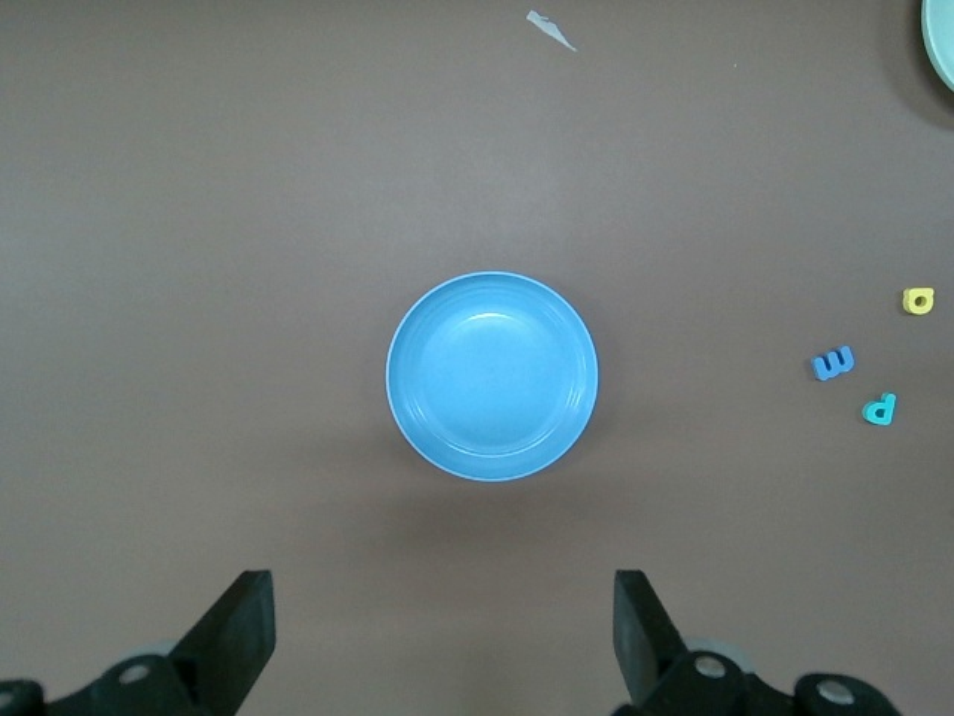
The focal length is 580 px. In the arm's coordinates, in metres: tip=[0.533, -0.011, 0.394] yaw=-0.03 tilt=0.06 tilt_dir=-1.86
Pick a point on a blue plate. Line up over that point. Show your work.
Blue plate: at (492, 357)
Going straight down, the gripper lands at: (477, 369)
Offset right in the picture ~ 0.015 m
Offset up in the picture ~ 0.011 m
Picture right, in the arm's axes = (cos(yaw), sin(yaw)) = (cos(-0.03), sin(-0.03)) = (1.000, -0.030)
Picture up, in the arm's axes = (-sin(yaw), cos(yaw)) = (0.030, 1.000)
Move = offset right * picture right + offset up * picture up = 0.015 * (1.000, -0.030) + 0.011 * (0.030, 1.000) = (0.015, 0.011) m
Target = tip + move = (0.533, -0.011) + (0.015, 0.011) = (0.548, 0.000) m
Length of the move = sqrt(0.015**2 + 0.011**2) = 0.019 m
Already lined up (within 0.02 m)? 0.019 < 0.02, so yes
